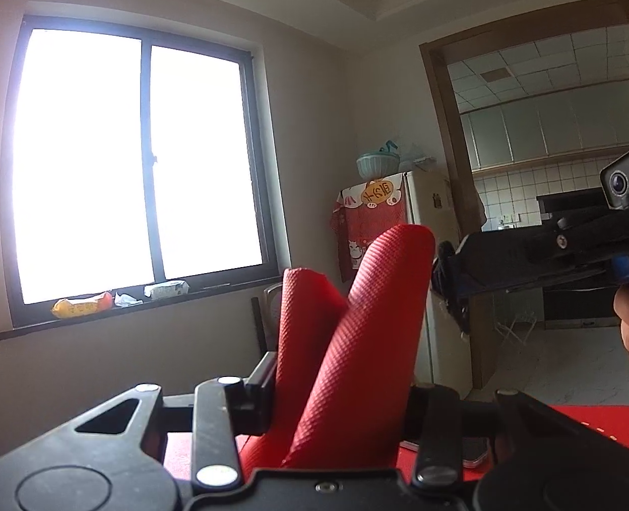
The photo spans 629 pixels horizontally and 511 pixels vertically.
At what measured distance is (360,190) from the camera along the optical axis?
2.31m

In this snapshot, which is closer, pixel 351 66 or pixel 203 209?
pixel 203 209

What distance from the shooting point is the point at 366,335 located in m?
0.10

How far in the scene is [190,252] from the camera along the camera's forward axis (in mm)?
2010

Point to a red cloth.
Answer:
(599, 422)

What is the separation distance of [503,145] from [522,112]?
0.46 meters

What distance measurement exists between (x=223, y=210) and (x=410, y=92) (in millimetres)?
1663

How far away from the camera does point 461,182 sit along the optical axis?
2.42 metres

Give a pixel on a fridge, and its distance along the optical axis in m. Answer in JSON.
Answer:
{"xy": [428, 200], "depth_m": 2.106}

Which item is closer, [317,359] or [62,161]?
[317,359]

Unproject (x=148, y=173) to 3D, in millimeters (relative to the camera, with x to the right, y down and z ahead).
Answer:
(-886, -449, 1852)

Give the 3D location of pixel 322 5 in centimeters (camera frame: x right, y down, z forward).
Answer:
(3.9, -176.1, 222.3)

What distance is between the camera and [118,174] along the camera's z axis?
1729mm

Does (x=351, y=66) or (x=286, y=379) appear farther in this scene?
(x=351, y=66)

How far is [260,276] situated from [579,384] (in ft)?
6.79

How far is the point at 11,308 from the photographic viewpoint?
1.21 m

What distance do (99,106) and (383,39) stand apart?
7.162ft

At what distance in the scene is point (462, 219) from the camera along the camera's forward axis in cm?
232.1

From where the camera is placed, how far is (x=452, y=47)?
8.094 ft

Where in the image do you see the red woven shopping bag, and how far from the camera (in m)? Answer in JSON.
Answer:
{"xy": [362, 331], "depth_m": 0.102}
